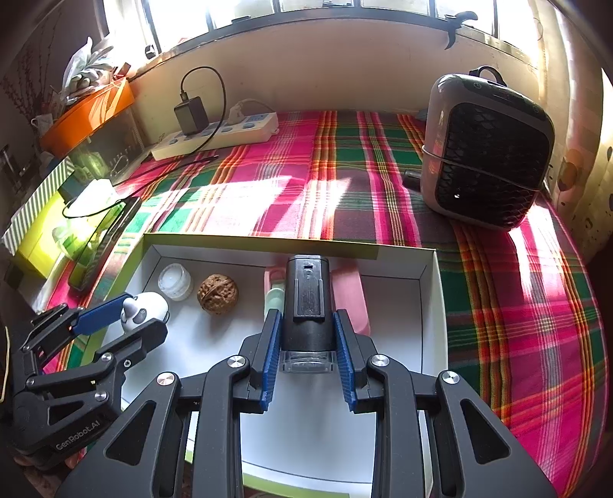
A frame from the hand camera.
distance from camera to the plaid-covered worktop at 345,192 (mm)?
Roughly 230mm
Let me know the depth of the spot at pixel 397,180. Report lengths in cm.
Roughly 23.7cm
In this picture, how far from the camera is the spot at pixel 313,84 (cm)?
Roughly 35.4cm
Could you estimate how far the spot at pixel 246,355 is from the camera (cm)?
Roughly 8.5cm
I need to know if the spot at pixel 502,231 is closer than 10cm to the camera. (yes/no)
No
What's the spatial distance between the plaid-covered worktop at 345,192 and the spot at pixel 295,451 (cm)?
Roughly 22.4cm
